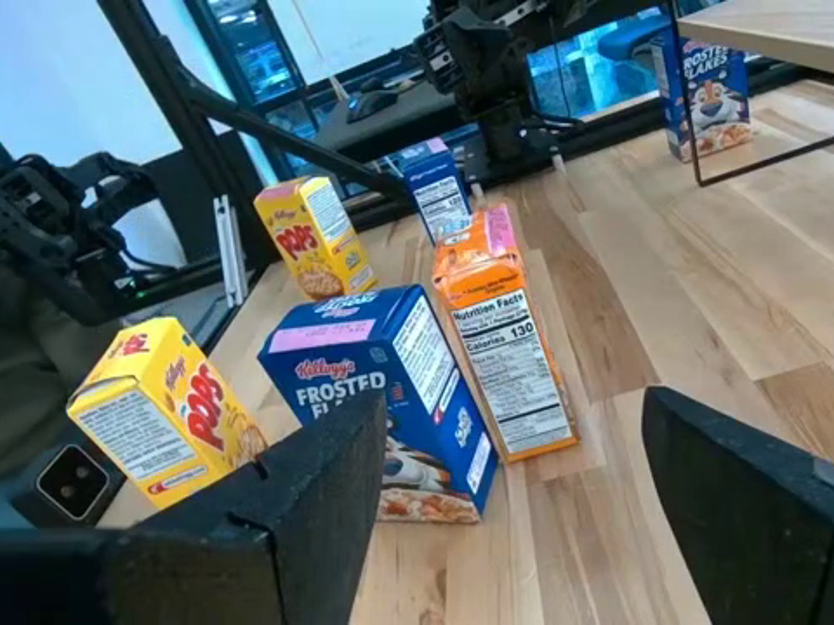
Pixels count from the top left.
Is the blue cereal box at x=350, y=344 placed to the left of the hand? Reply YES or NO. YES
Direction check: does moving the orange box at x=478, y=259 to the yellow box at x=153, y=405 mean going left or right in the image? Left
For the yellow box at x=153, y=405 to reach the orange box at x=478, y=259, which vertical direction in the image does it need to move? Up
Say the robot moves its gripper 0.39 metres forward in the direction it's pointing. Would the fingertips end up past where they'd be level with the orange box at x=478, y=259? Reply YES or NO. YES
